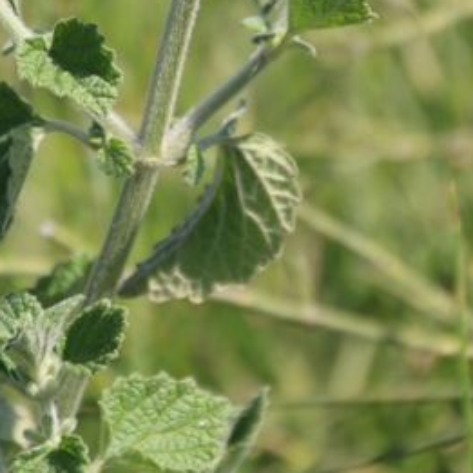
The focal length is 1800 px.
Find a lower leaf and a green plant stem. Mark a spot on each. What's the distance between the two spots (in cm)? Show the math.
Lower leaf: pixel (225, 225), depth ~ 30.1 cm
Green plant stem: pixel (165, 78), depth ~ 27.5 cm
Offset across the image ~ 2.6 cm
Depth offset = 30.1 - 27.5 = 2.6 cm
Straight-line distance = sqrt(offset across the image**2 + depth offset**2) = sqrt(2.6**2 + 2.6**2) = 3.7 cm
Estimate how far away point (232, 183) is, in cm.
29.8
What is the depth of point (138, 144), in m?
0.28
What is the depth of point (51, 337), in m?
0.26
